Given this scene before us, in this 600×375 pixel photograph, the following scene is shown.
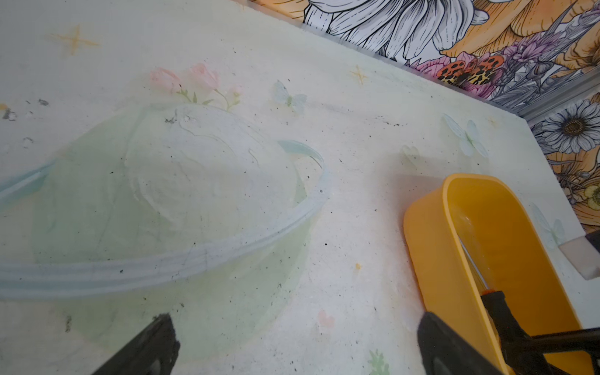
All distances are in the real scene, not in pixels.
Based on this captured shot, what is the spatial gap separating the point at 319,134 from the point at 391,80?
0.216 meters

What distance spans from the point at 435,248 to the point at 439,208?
0.037 m

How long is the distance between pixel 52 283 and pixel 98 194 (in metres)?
0.057

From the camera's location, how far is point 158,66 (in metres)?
0.235

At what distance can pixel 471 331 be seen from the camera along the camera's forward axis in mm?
208

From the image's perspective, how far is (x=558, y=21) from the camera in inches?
18.00

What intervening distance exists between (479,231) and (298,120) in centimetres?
29.0

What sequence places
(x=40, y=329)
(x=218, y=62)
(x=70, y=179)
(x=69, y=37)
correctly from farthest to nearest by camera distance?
(x=218, y=62)
(x=69, y=37)
(x=70, y=179)
(x=40, y=329)

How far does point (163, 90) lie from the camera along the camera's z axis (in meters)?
0.228

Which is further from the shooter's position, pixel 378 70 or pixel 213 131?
pixel 378 70

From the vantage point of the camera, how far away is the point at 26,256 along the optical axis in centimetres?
14.7

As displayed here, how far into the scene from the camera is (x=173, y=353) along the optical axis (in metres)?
0.094

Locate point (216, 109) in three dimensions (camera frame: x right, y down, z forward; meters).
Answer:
(-0.082, -0.072, 0.246)

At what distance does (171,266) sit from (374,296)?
18.4 cm

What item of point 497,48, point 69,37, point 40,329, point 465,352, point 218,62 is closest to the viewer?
point 465,352

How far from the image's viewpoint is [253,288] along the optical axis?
196 mm

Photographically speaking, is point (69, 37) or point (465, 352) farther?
point (69, 37)

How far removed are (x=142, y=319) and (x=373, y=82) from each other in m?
0.398

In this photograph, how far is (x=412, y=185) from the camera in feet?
1.103

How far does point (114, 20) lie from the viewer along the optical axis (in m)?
0.234

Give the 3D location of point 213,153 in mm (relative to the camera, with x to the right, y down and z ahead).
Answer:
(-79, -29, 226)

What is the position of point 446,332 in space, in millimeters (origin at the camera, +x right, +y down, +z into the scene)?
(48, 44, 81)

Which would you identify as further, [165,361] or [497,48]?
[497,48]
